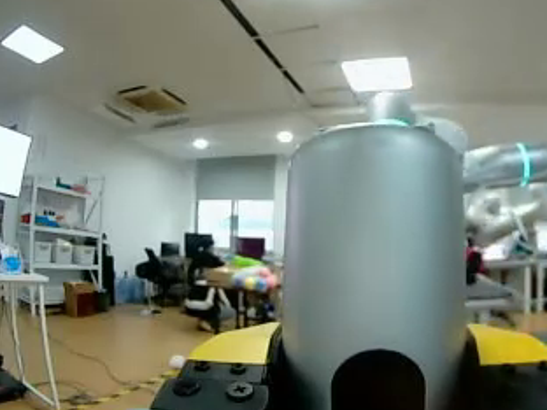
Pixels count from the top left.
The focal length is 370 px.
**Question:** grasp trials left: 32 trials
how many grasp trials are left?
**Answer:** 32 trials

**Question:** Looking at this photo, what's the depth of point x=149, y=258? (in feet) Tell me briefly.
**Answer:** I'd say 17.1ft.

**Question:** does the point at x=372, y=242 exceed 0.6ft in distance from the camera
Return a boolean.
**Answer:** false

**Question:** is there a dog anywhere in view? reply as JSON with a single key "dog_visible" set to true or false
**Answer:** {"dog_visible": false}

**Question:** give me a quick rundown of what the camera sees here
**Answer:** A large silver-grey cylinder with black and yellow parts at its base fills the middle of the view. Behind it is a bright office or lab with white shelving on the left, desks with monitors near a window, and ceiling lights. Part of another silver tubular machine with a glowing teal ring shows on the right.

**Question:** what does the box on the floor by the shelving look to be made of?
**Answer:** It looks like brown cardboard.

